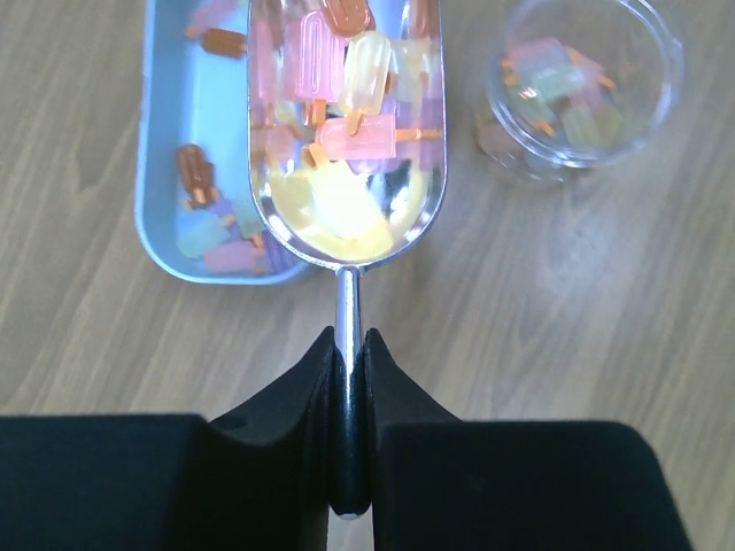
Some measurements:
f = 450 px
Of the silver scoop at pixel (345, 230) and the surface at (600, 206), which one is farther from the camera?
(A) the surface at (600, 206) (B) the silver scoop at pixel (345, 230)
A
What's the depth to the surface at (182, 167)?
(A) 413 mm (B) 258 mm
B
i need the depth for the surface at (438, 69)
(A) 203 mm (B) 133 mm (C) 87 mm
B
